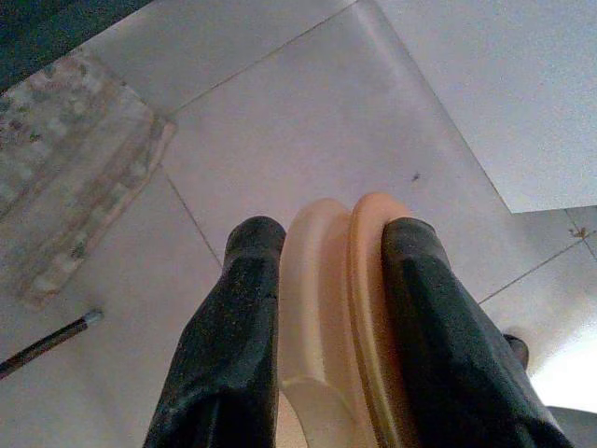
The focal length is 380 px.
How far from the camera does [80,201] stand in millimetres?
685

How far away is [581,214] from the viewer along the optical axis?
25.55 inches

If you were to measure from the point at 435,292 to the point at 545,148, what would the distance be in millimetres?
533

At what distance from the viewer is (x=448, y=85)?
612 mm

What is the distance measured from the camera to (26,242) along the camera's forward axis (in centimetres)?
68.1

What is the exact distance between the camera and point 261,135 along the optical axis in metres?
0.688

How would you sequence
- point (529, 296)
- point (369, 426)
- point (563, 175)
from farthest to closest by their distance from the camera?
point (529, 296), point (563, 175), point (369, 426)

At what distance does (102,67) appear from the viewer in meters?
0.672

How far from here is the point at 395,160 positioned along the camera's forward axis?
2.191ft

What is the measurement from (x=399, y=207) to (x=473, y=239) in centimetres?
60.6

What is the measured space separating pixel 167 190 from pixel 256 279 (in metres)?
0.669

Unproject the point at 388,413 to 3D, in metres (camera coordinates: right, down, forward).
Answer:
(0.014, 0.030, 0.061)

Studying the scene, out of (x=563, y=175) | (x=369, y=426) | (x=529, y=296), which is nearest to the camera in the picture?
(x=369, y=426)

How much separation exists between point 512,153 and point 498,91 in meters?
0.101

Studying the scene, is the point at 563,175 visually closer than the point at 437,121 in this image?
Yes

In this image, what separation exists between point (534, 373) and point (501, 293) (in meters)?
0.147

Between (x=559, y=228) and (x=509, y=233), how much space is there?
8.6 centimetres

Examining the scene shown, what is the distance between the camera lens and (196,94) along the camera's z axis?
27.01 inches

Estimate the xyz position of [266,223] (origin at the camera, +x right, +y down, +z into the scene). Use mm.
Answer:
(-9, 0, 97)

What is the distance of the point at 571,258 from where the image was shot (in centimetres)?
64.5

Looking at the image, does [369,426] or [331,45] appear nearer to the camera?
[369,426]

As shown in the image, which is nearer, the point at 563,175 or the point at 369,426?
the point at 369,426

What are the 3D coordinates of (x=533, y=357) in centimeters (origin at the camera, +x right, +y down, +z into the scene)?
(39.3, 22.8, 64.3)
